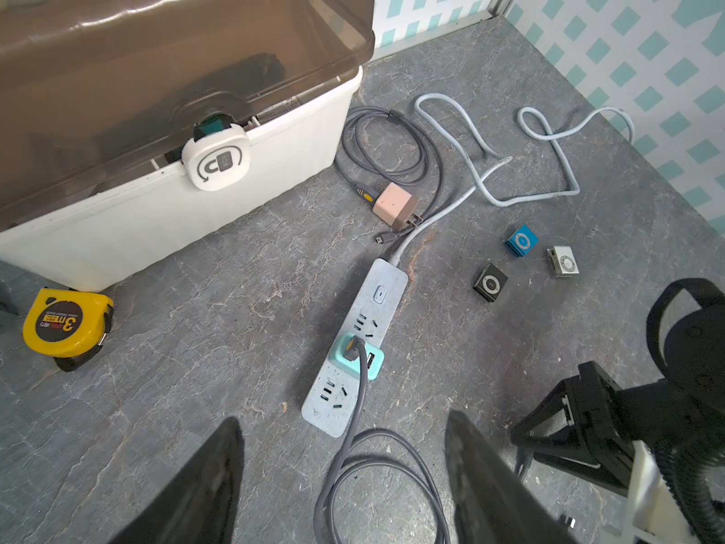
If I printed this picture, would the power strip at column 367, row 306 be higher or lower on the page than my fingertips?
higher

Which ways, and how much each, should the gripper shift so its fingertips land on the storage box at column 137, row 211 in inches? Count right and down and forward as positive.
-6, -1, +6

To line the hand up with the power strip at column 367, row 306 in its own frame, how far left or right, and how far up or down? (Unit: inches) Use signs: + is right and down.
+1, +4

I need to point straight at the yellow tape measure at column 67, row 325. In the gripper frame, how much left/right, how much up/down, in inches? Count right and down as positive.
-10, +3

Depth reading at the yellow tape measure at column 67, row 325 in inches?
11

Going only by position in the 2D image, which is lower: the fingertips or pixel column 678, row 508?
pixel column 678, row 508

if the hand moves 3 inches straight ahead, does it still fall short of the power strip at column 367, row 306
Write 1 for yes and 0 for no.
1

